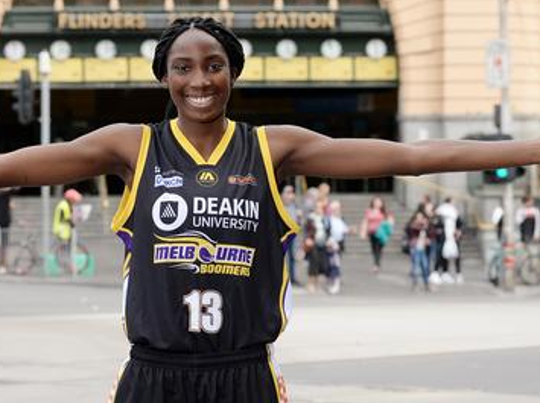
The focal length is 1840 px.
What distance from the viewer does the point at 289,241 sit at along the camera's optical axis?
219 inches

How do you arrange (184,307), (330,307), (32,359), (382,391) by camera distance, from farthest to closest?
(330,307)
(32,359)
(382,391)
(184,307)

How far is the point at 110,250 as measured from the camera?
40.6 meters

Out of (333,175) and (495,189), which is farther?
(495,189)

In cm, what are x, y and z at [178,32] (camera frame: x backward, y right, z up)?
(-551, -27, 51)

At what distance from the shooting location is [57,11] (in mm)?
48087

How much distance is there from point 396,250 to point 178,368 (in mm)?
37892

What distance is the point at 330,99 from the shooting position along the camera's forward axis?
179 ft

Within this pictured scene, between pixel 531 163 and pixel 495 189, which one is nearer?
pixel 531 163

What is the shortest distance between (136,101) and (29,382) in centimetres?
3857

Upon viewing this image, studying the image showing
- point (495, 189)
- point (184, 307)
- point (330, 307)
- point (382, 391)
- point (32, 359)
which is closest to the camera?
point (184, 307)

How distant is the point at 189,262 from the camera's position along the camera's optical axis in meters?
5.32

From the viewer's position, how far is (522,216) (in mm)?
37500

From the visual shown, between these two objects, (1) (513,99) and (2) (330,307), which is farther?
(1) (513,99)

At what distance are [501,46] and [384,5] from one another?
11.4m

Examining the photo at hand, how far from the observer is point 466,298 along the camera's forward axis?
31.2m

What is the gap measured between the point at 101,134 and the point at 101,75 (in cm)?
4331

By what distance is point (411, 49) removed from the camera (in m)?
48.6

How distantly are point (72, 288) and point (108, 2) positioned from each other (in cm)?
1789

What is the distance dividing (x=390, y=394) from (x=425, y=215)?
18.4m

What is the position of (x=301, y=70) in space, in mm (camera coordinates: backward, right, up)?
(-49275, 851, 3490)

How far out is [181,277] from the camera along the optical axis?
17.4 ft

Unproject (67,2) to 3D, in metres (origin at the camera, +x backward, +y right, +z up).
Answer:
(-48.72, -5.36, 5.28)
